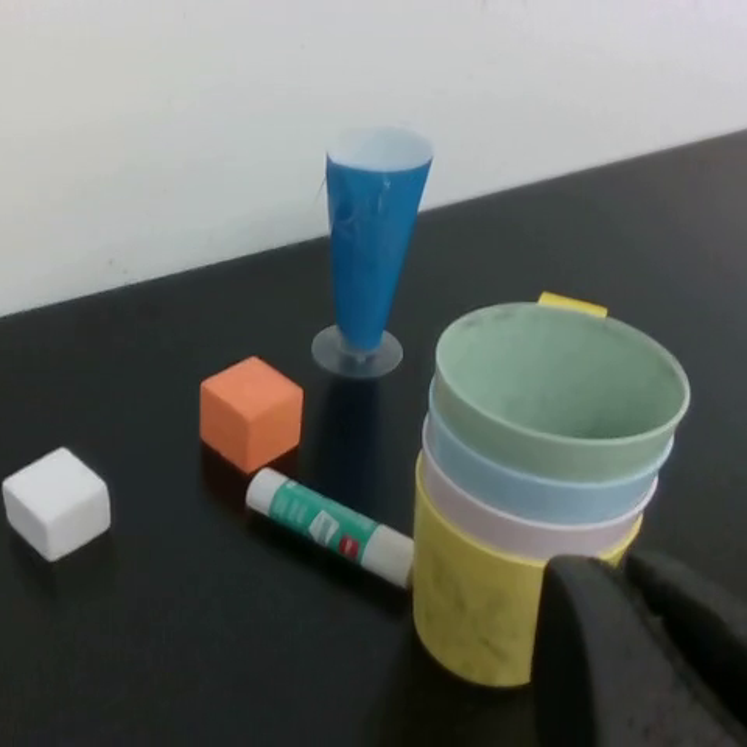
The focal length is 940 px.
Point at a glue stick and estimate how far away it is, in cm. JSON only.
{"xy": [330, 528], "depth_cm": 41.0}
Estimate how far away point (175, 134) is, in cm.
59.0
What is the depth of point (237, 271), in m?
0.644
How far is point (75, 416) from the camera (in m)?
0.505
